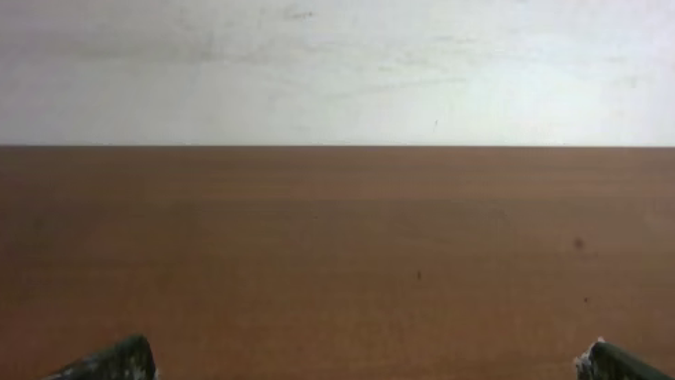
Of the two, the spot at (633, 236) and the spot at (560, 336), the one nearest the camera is the spot at (560, 336).
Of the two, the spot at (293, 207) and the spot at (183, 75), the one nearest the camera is the spot at (293, 207).
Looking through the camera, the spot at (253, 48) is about 58 centimetres away.
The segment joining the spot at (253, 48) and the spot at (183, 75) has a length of 10 centimetres.
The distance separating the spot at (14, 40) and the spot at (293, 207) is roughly 41 centimetres.
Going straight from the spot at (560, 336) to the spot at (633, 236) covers 19 centimetres.
